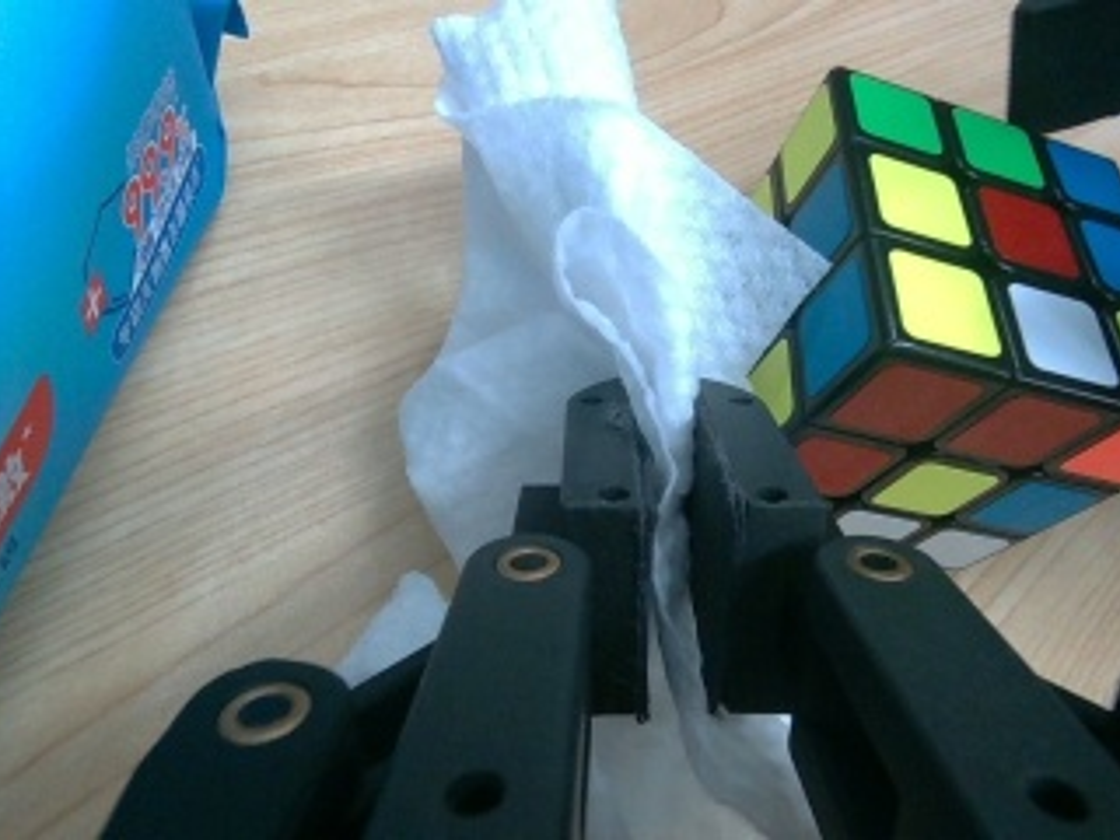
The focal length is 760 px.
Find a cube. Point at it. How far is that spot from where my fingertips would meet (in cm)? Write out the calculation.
Where the fingertips would meet: at (653, 471), depth ~ 11.4 cm
Cube: at (967, 397), depth ~ 9.5 cm
Ahead = object depth - fingertip depth = 9.5 - 11.4 = -1.9 cm
Right of the fingertips ~ 3.8 cm
Down from the fingertips ~ -1.0 cm
Distance = sqrt(ahead**2 + right**2 + down**2) = sqrt((-1.9)**2 + 3.8**2 + (-1.0)**2) = 4.4 cm
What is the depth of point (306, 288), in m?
0.136
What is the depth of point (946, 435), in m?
0.102
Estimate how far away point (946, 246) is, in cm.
10.1
